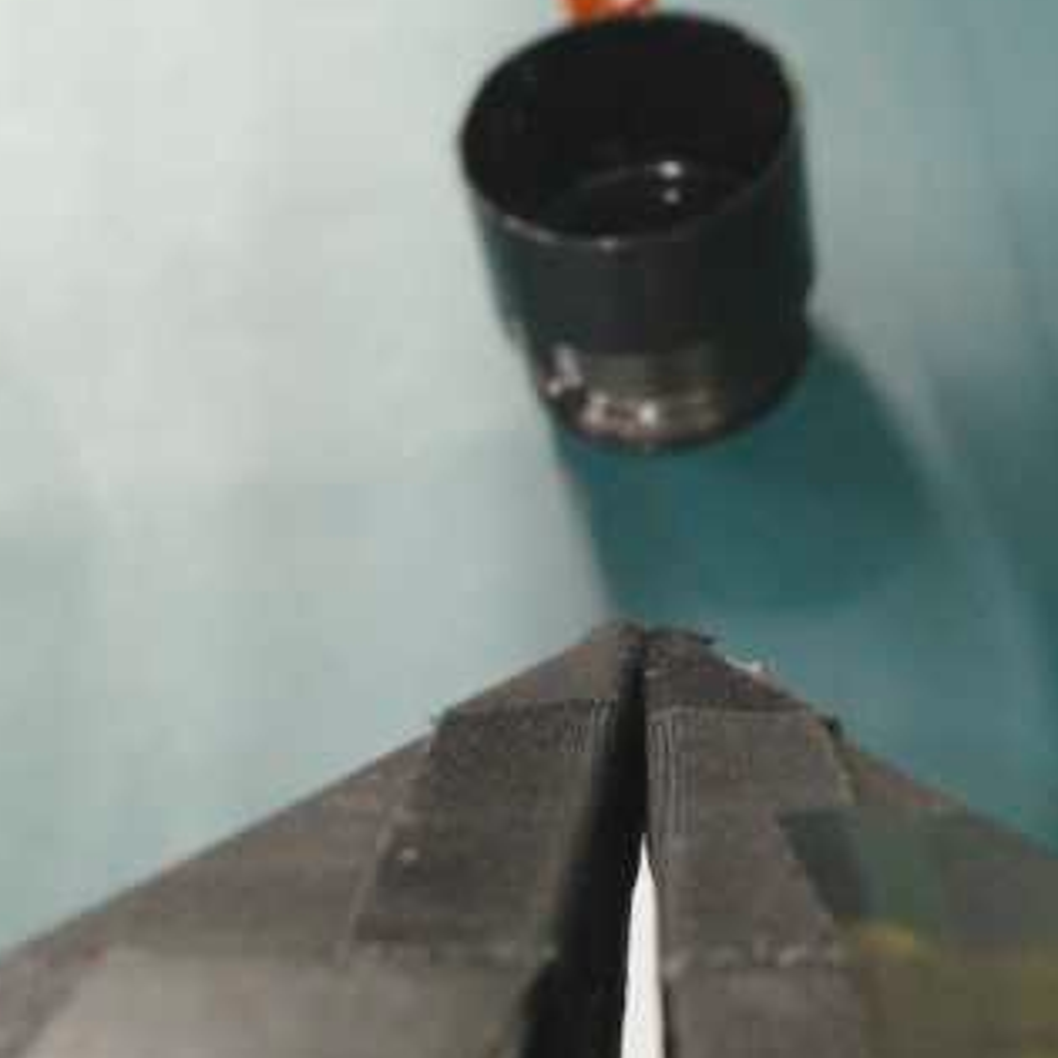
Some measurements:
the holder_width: 6 cm.
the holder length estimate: 9 cm.
